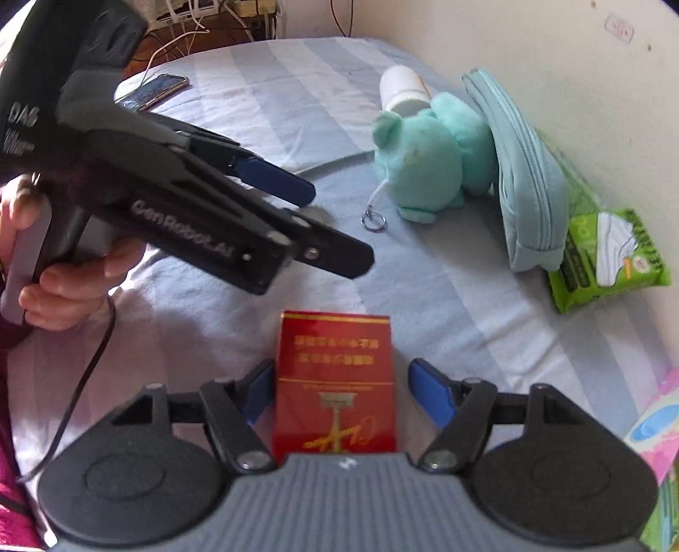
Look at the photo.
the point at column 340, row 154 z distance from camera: 22.3 cm
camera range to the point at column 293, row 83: 27.9 cm
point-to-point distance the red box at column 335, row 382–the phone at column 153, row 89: 38.9 cm
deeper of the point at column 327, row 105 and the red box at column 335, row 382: the point at column 327, row 105
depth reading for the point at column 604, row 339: 18.2 cm
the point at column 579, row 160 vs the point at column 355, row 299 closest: the point at column 355, row 299
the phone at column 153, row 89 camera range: 26.5 cm
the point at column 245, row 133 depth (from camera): 22.8 cm
